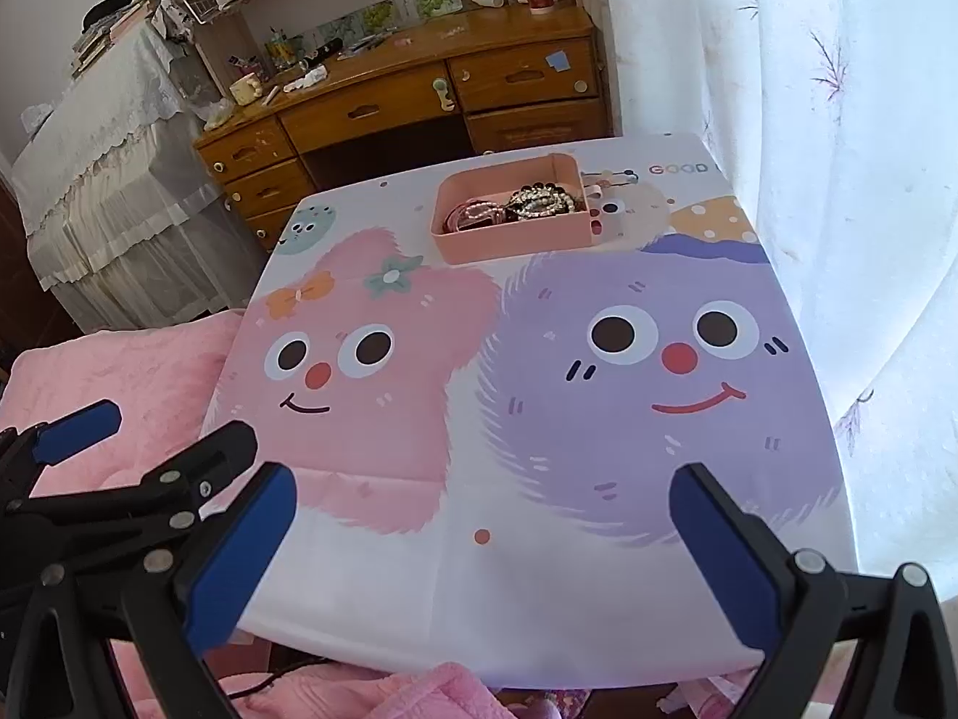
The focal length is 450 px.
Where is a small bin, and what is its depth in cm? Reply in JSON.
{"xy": [567, 231], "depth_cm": 46.1}
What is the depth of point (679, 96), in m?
0.57
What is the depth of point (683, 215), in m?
0.47
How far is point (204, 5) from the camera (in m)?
0.88
